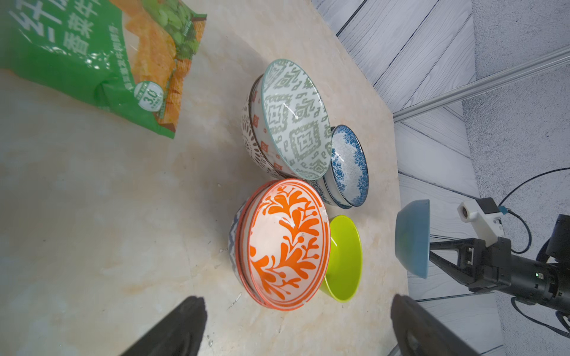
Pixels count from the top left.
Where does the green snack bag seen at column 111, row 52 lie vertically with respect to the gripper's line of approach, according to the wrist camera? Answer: up 10.3 centimetres
